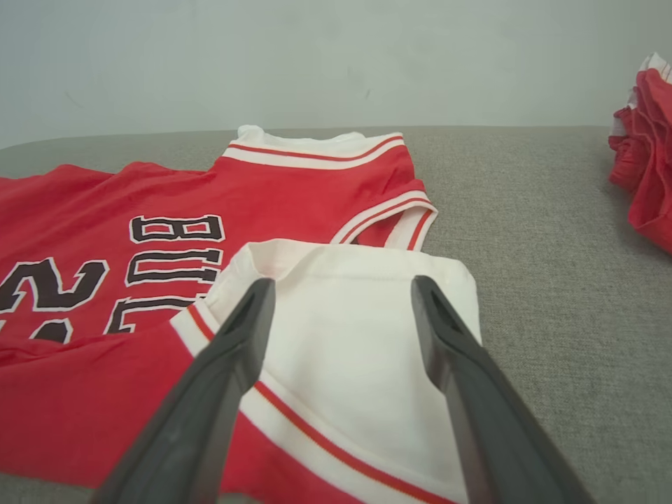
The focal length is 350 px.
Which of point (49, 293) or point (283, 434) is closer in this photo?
point (283, 434)

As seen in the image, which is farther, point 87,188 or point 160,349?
point 87,188

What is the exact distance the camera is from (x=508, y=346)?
0.454 feet

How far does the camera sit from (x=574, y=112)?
451mm

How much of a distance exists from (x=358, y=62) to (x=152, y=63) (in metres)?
0.29

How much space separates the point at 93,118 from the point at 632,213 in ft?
2.32

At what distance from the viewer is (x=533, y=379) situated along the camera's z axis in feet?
0.42

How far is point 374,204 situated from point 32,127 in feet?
2.37

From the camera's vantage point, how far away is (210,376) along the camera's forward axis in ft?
0.24

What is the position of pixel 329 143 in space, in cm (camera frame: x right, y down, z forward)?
(-0.4, -7.8, 24.7)

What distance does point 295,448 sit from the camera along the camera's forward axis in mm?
115

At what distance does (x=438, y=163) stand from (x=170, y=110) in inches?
17.80

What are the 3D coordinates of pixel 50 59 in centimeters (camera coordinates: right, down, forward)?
(-43.4, -29.3, 52.0)

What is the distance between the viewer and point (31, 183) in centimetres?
23.7

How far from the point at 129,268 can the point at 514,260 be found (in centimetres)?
20.0

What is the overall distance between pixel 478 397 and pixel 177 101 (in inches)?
22.79

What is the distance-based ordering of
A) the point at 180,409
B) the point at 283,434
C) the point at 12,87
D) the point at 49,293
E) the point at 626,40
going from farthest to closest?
the point at 12,87 → the point at 626,40 → the point at 49,293 → the point at 283,434 → the point at 180,409

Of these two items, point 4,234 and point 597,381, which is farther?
point 4,234

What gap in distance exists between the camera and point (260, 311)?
0.09 meters

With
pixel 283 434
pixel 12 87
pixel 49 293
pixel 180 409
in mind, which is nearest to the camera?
pixel 180 409

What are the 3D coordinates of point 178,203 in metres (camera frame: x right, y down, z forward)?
(-0.098, -0.031, 0.220)

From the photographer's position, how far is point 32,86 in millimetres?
557

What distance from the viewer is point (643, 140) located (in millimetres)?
186
